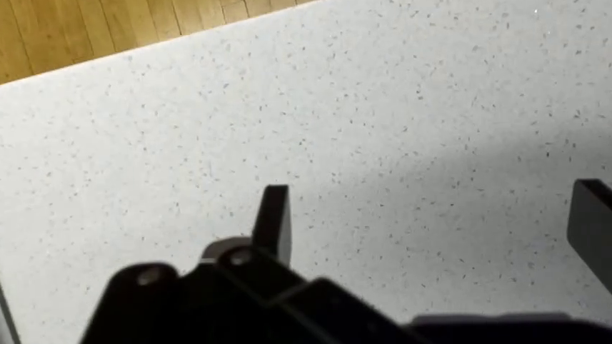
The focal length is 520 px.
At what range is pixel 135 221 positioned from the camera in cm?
39.9

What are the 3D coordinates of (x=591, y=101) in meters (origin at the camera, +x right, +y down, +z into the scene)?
(0.181, -0.044, 0.319)

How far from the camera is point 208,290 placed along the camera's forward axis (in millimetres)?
114

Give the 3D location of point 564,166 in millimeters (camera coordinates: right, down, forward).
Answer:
(168, -3, 332)

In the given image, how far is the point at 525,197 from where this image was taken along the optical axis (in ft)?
1.118

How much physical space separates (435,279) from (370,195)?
74mm

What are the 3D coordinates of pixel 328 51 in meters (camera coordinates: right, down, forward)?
(0.015, -0.081, 0.343)

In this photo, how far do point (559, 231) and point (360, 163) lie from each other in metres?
0.140

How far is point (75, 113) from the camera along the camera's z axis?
1.274ft

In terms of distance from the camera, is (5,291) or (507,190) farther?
(5,291)

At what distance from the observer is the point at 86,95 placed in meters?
0.383

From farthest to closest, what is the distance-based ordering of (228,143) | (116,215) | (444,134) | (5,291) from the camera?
(5,291) → (116,215) → (228,143) → (444,134)

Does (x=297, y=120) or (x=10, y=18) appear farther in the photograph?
(x=10, y=18)

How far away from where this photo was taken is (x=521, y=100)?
0.327m

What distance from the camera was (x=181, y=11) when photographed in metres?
1.237

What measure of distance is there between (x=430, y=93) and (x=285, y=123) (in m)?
0.101

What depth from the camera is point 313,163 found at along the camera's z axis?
36.3 cm

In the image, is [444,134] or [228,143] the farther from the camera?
[228,143]

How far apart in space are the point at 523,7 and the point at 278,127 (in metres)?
0.177

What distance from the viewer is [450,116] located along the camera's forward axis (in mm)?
338

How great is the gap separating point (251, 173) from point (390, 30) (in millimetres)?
139

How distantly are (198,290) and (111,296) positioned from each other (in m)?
0.018

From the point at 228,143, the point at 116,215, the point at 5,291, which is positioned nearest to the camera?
the point at 228,143
